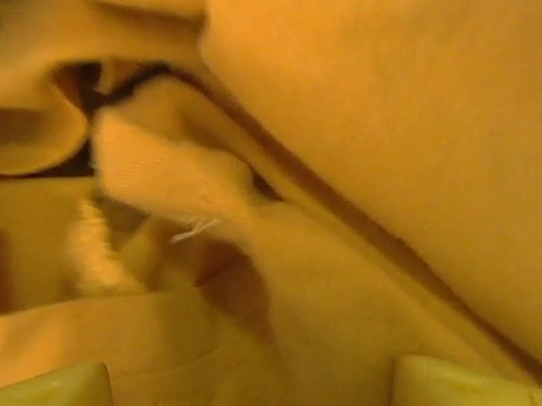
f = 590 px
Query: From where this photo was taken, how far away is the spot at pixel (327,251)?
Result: Around 10.1 cm
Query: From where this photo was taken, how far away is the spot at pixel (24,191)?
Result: Around 14.2 cm
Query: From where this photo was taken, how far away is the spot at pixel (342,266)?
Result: Around 10.0 cm
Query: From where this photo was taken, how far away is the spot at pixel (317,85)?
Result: Around 9.2 cm
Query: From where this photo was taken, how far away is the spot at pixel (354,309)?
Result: Around 9.9 cm
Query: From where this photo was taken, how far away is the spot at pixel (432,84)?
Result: Around 8.7 cm
